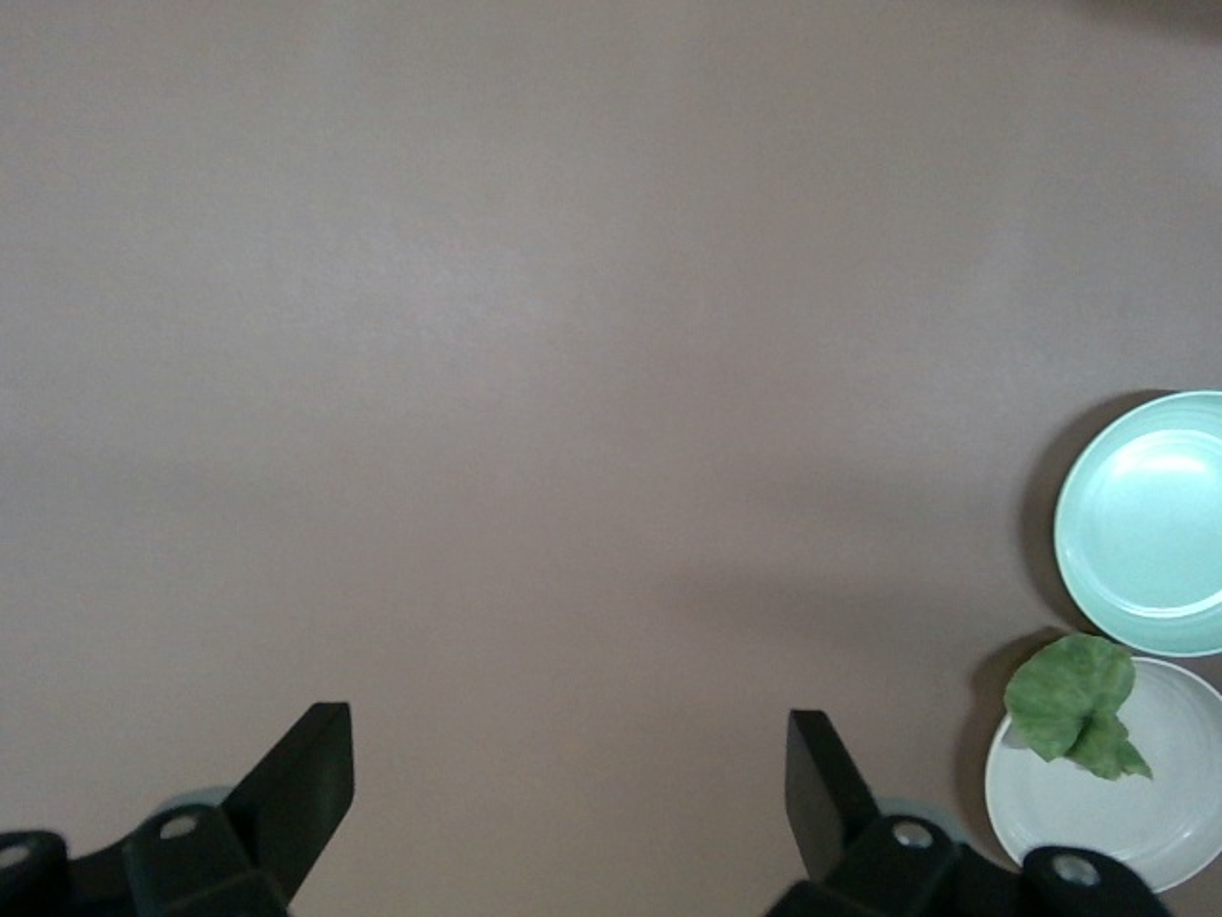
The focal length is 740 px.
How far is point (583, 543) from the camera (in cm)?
57.8
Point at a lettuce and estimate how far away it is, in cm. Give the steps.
Position in the image: (1066, 692)
Edges: (1062, 638), (1083, 766)
Apparent size = √((1083 - 1062)² + (766 - 638)²) = 130 px
True size ≈ 10.2 cm
Distance = focal length · true size / apparent size = 740 · 10.2 / 130 = 58.1 cm
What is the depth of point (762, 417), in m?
0.56
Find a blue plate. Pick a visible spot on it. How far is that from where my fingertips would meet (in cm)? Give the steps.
Where the fingertips would meet: pixel (570, 746), depth ≈ 16.4 cm
Blue plate: pixel (1138, 507), depth ≈ 55.6 cm
Forward = object depth - fingertip depth = 55.6 - 16.4 = 39.2 cm
Right of the fingertips ≈ 40.6 cm
Down from the fingertips ≈ -3.2 cm
Total distance = √(forward² + right² + down²) = √(39.2² + 40.6² + (-3.2)²) = 56.5 cm
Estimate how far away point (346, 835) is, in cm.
61.1
